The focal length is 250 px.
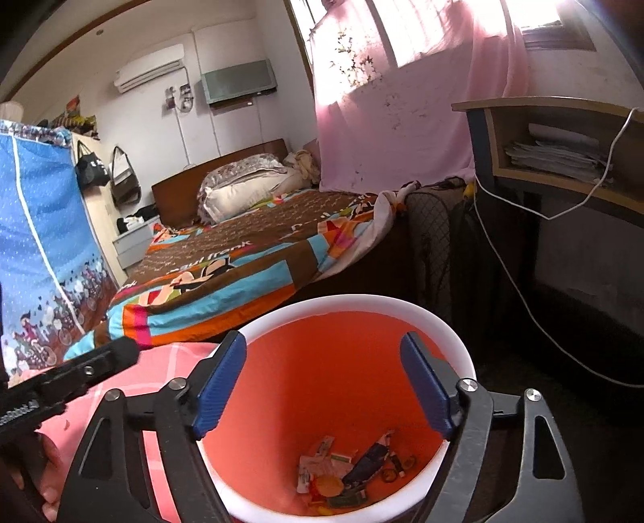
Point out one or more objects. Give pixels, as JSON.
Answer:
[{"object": "wooden desk", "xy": [551, 179]}, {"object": "white cable", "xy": [510, 279]}, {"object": "blue fabric wardrobe", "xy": [40, 241]}, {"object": "colourful quilt", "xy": [242, 262]}]

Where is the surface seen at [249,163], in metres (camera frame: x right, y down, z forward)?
(-0.574, -0.865, 1.858)

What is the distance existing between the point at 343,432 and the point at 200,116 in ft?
8.82

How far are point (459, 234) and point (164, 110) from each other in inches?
106.66

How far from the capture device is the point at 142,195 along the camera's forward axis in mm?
1949

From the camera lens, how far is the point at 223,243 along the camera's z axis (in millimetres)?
1128

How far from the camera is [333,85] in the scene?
121.5 cm

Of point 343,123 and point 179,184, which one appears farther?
point 179,184

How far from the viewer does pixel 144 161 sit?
1.85 m

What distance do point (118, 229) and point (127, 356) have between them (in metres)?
2.46

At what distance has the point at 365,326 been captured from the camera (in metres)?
0.29

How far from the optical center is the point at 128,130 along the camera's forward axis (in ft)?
5.40

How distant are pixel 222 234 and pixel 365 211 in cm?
84.4

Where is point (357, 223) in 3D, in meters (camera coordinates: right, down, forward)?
(0.105, -0.124, 0.673)

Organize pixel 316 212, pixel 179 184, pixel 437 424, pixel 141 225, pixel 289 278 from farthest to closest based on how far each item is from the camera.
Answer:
pixel 179 184, pixel 141 225, pixel 316 212, pixel 289 278, pixel 437 424

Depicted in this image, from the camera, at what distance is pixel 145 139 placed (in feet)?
5.82

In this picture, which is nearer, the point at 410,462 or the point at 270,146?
the point at 410,462

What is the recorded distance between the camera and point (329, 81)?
122.8 cm
